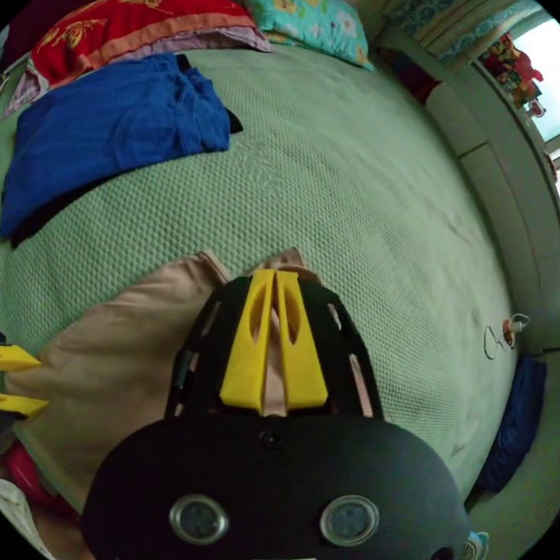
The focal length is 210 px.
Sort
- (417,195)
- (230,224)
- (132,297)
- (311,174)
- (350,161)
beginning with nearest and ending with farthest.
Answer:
(132,297)
(230,224)
(311,174)
(350,161)
(417,195)

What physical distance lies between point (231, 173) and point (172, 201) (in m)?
0.08

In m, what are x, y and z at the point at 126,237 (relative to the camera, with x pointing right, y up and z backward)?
(-0.155, 0.042, -0.176)

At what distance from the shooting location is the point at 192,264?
0.18 meters

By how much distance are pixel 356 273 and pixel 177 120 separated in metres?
0.31

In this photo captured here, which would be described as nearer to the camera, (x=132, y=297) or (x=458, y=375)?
(x=132, y=297)

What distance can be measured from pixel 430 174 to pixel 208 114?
627 mm

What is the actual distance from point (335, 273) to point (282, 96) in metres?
0.36

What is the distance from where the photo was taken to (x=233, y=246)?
21.5cm

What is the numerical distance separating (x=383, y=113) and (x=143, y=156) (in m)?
0.66

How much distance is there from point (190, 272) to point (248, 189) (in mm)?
123

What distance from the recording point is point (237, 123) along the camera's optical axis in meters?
0.24

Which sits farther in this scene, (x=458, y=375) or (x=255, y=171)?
(x=458, y=375)

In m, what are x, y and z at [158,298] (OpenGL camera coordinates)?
(-0.106, -0.016, -0.165)

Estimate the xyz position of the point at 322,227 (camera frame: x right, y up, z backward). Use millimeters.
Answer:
(55, 69, -265)

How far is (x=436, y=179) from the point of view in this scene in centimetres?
50.3

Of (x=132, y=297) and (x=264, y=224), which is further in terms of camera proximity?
(x=264, y=224)

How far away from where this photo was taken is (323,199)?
0.908ft

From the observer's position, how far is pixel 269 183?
0.25m

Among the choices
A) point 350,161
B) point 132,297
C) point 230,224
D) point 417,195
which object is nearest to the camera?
point 132,297

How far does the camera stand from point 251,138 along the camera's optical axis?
25.6cm

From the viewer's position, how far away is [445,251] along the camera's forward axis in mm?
415

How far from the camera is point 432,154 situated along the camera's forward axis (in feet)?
1.82
